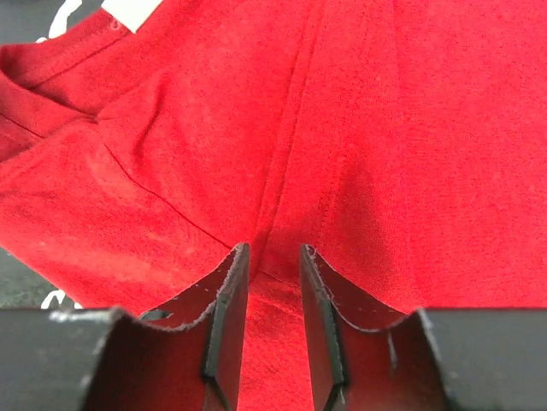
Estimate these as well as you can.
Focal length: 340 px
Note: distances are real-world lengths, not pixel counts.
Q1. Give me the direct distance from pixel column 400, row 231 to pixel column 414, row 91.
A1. approximately 6.6 centimeters

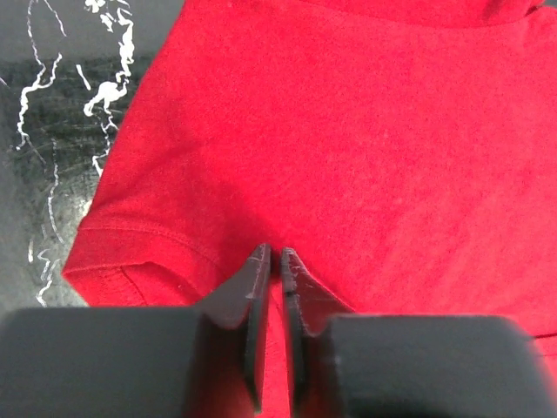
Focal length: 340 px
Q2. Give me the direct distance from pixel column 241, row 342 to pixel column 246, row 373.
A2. approximately 1.7 centimeters

